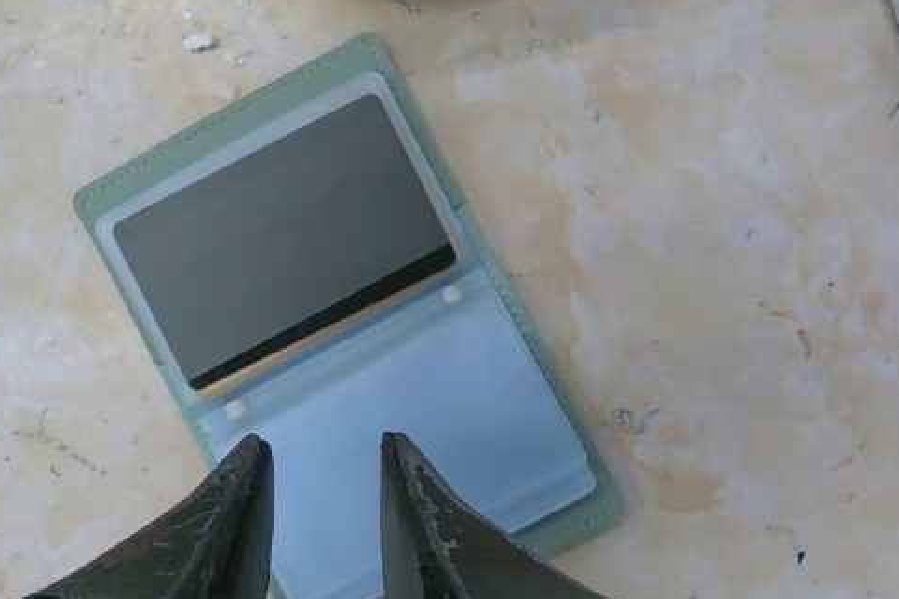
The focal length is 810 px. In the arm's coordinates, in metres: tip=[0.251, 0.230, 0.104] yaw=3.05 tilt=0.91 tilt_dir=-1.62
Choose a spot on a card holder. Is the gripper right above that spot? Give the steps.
Card holder: pixel (348, 328)
Where the gripper would land: (345, 425)
Offset right in the picture ≈ 0.001 m
Offset up in the picture ≈ 0.028 m
Picture right, in the arm's axes = (cos(yaw), sin(yaw)) = (cos(3.05), sin(3.05)) = (-0.996, 0.091)
Picture up, in the arm's axes = (-sin(yaw), cos(yaw)) = (-0.091, -0.996)
Move = offset right · picture right + offset up · picture up = 0.001 · (-0.996, 0.091) + 0.028 · (-0.091, -0.996) = (-0.004, -0.028) m
New position = tip + move = (0.251, 0.230) + (-0.004, -0.028) = (0.247, 0.202) m
Distance to move = √((-0.004)² + (-0.028)²) = 0.028 m
Lined up (within 0.02 m)? 0.028 ≥ 0.02, so no
